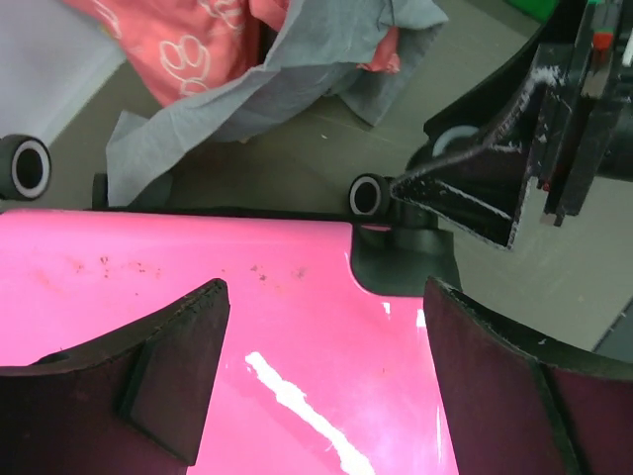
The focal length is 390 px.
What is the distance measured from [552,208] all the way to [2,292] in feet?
1.182

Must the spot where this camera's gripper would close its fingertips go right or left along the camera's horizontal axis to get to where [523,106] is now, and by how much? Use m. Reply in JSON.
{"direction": "right", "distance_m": 0.082}

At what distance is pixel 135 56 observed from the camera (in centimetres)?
32.9

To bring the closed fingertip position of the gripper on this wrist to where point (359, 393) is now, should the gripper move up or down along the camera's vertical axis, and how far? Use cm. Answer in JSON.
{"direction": "down", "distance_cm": 8.1}

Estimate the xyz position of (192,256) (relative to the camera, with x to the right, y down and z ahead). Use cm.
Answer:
(-9.6, 1.4, 28.5)

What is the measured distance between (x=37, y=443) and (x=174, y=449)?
4.7 cm

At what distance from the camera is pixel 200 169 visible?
506mm

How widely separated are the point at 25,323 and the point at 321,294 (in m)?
0.216

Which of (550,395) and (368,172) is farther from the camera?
(368,172)

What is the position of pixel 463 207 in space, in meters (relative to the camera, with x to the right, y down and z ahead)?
(0.081, -0.018, 0.220)

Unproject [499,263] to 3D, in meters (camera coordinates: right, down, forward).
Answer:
(0.210, 0.030, 0.452)

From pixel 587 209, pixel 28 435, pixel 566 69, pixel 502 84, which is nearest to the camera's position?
pixel 28 435

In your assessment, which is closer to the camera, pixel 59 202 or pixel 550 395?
pixel 550 395

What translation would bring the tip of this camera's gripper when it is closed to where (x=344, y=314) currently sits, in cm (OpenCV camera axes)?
(1.4, 3.0, 10.1)

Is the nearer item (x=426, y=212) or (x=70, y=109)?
(x=426, y=212)

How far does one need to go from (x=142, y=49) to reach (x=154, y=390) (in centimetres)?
32.3

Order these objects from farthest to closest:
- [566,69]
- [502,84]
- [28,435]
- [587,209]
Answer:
[587,209] > [502,84] > [566,69] > [28,435]

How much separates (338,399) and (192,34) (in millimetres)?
298

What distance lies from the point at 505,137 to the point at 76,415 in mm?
181

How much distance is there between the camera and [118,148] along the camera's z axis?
365mm

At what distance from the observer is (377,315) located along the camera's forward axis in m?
0.251

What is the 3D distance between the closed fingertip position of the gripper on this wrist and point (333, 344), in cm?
11.2

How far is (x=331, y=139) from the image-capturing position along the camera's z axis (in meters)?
0.494

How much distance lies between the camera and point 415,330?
252 mm

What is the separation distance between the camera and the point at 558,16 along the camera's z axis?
194 millimetres

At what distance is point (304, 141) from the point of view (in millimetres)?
497

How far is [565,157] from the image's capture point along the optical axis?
0.576 ft
